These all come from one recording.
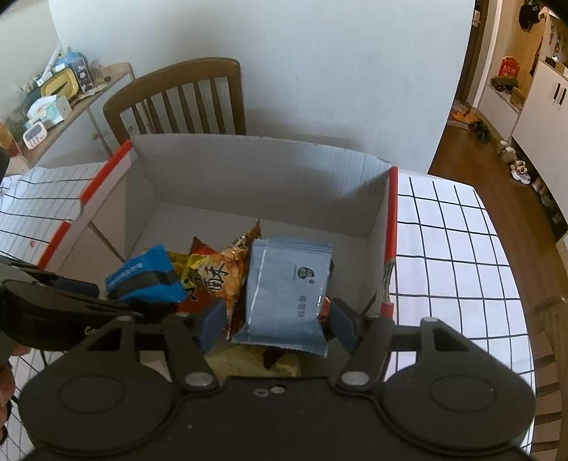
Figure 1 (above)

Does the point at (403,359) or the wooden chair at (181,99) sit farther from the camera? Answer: the wooden chair at (181,99)
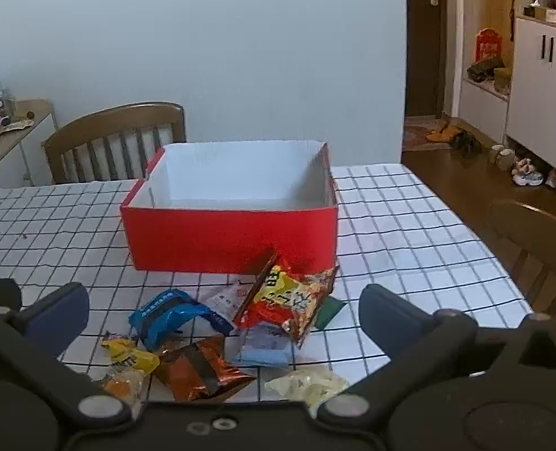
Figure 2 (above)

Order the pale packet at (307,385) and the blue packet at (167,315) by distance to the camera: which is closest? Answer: the pale packet
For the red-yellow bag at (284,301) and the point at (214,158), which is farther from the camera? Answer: the point at (214,158)
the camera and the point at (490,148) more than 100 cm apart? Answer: yes
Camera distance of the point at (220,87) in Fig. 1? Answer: 76.2 cm
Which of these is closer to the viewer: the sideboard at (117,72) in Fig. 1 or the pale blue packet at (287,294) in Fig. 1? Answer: the pale blue packet
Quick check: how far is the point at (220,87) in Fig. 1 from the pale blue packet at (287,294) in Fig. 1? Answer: 83.3 cm
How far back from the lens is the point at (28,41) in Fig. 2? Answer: 115.4 cm
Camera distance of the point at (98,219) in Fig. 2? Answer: 69.5 cm
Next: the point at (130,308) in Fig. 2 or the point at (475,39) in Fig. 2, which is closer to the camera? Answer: the point at (130,308) in Fig. 2
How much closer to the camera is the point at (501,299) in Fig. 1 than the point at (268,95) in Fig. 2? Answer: 118.1 cm
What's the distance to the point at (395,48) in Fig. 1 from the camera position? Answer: 66.6 cm
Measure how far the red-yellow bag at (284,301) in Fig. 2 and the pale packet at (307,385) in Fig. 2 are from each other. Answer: 9.8 cm
